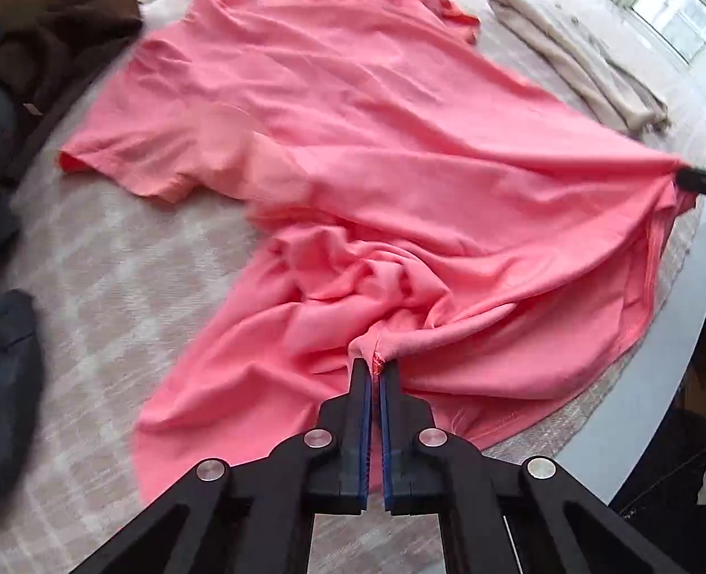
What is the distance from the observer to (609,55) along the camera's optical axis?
0.955 ft

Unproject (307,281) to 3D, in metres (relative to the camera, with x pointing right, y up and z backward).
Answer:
(-0.022, 0.003, -0.170)

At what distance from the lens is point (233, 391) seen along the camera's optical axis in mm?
149

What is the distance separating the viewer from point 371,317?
15.6 cm

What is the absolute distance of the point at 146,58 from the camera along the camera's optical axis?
0.21 m

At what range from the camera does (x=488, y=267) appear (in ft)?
0.56

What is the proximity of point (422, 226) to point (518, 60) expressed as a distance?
300 mm

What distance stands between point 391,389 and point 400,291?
67mm

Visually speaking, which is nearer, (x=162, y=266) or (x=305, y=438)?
(x=305, y=438)

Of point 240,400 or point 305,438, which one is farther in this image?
point 240,400

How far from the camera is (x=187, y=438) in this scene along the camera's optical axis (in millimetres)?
146

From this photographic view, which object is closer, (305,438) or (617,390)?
(305,438)

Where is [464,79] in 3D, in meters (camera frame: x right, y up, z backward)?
(0.089, 0.171, -0.238)

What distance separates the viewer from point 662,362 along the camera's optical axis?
0.20 m

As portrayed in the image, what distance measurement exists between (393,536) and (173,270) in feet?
0.59

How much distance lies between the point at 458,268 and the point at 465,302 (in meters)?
0.02

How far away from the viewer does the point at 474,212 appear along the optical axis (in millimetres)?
184
